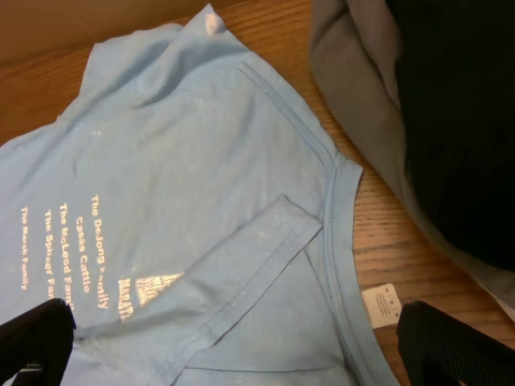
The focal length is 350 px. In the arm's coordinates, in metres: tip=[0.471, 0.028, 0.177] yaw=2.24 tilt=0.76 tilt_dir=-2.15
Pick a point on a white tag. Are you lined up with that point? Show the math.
White tag: pixel (380, 296)
Where the gripper would land if lowered straight down: (304, 302)
Gap right in the picture ≈ 0.055 m
Gap up in the picture ≈ 0.005 m
Picture right, in the arm's axes = (cos(yaw), sin(yaw)) = (cos(2.24), sin(2.24)) = (-0.620, 0.784)
Picture up, in the arm's axes = (-sin(yaw), cos(yaw)) = (-0.784, -0.620)
Move = gap right × picture right + gap up × picture up = 0.055 × (-0.620, 0.784) + 0.005 × (-0.784, -0.620) = (-0.038, 0.040) m
Target = tip + move = (0.471, 0.028) + (-0.038, 0.040) = (0.433, 0.068) m
Distance to move = √((-0.038)² + 0.040²) = 0.055 m
Lined up (within 0.02 m)? 0.055 ≥ 0.02, so no
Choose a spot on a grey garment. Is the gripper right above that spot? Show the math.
Grey garment: pixel (365, 112)
Where the gripper would land if lowered straight down: (304, 302)
Gap right in the picture ≈ 0.052 m
Gap up in the picture ≈ 0.126 m
Picture right, in the arm's axes = (cos(yaw), sin(yaw)) = (cos(2.24), sin(2.24)) = (-0.620, 0.784)
Picture up, in the arm's axes = (-sin(yaw), cos(yaw)) = (-0.784, -0.620)
Move = gap right × picture right + gap up × picture up = 0.052 × (-0.620, 0.784) + 0.126 × (-0.784, -0.620) = (-0.131, -0.037) m
Target = tip + move = (0.471, 0.028) + (-0.131, -0.037) = (0.340, -0.009) m
Distance to move = √((-0.131)² + (-0.037)²) = 0.136 m
Lined up (within 0.02 m)? 0.136 ≥ 0.02, so no
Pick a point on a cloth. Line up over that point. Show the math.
Cloth: pixel (158, 212)
Where the gripper would land if lowered straight down: (304, 302)
Gap right in the picture ≈ -0.130 m
Gap up in the picture ≈ 0.077 m
Picture right, in the arm's axes = (cos(yaw), sin(yaw)) = (cos(2.24), sin(2.24)) = (-0.620, 0.784)
Picture up, in the arm's axes = (-sin(yaw), cos(yaw)) = (-0.784, -0.620)
Move = gap right × picture right + gap up × picture up = -0.130 × (-0.620, 0.784) + 0.077 × (-0.784, -0.620) = (0.020, -0.150) m
Target = tip + move = (0.471, 0.028) + (0.020, -0.150) = (0.491, -0.122) m
Distance to move = √(0.020² + (-0.150)²) = 0.151 m
Lined up to begin with (within 0.02 m)? 0.151 ≥ 0.02, so no
